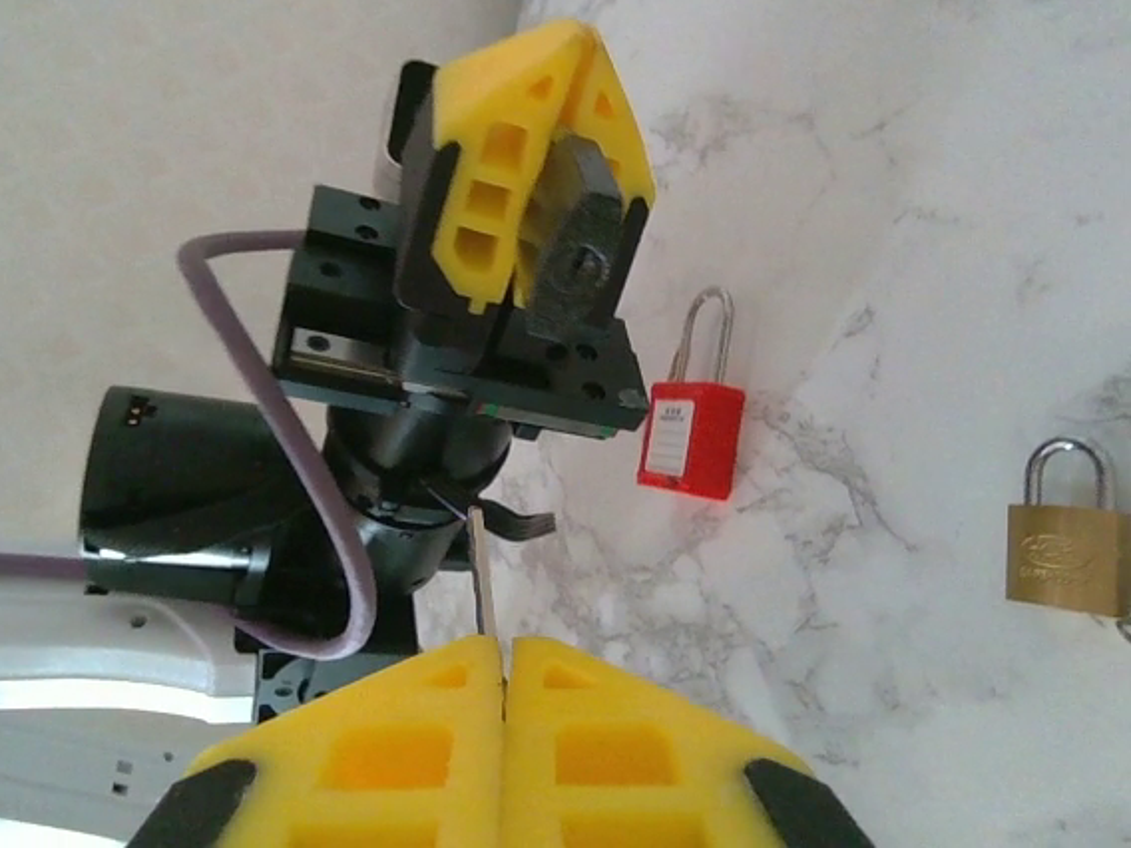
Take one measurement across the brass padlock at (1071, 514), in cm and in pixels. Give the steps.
Physical size ≈ 4.2 cm
Edges: (1069, 610), (1074, 439)
Size in pixels = √((1074 − 1069)² + (610 − 439)²) = 171 px
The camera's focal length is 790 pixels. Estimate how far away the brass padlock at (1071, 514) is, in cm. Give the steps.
Distance = focal length × physical size ÷ size in pixels = 790 × 4.2 ÷ 171 = 19.4 cm
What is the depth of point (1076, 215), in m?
0.206
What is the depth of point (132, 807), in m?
0.372
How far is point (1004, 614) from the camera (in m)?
0.201
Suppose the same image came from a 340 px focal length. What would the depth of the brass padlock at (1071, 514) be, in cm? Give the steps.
Distance = focal length × physical size ÷ size in pixels = 340 × 4.2 ÷ 171 = 8.4 cm
